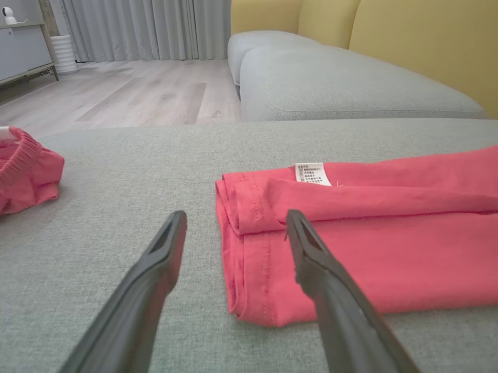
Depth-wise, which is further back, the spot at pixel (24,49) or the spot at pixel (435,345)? the spot at pixel (24,49)
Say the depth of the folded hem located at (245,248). around 166 millimeters
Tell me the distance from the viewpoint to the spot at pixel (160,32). around 3121 millimeters
